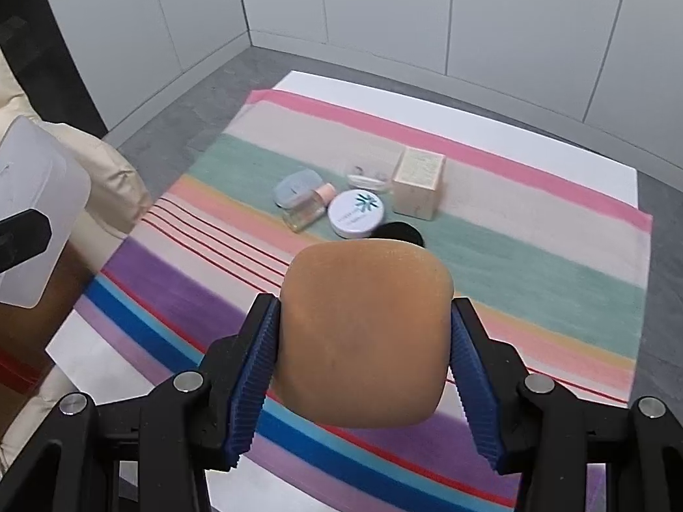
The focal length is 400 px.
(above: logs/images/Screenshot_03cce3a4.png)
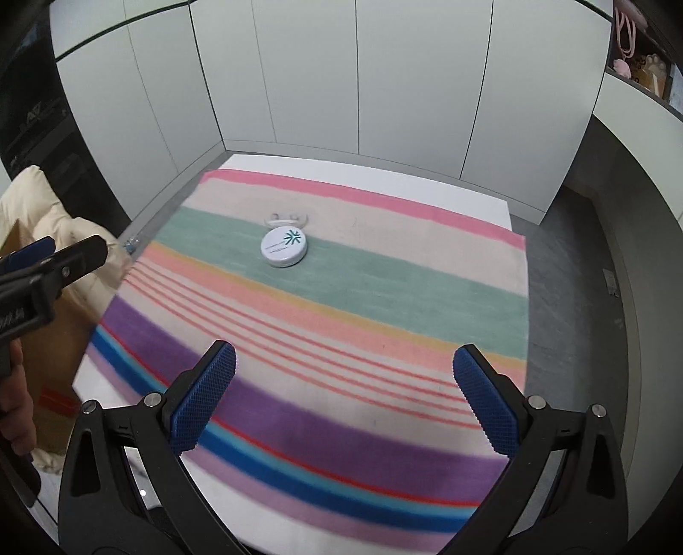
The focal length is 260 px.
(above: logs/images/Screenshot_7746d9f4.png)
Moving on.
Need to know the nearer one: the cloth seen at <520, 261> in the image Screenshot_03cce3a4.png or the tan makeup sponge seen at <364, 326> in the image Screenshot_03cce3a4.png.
tan makeup sponge
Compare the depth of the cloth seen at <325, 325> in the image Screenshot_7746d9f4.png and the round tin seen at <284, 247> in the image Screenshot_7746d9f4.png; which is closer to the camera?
cloth
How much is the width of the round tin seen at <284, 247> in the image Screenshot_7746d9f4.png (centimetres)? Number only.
5.6
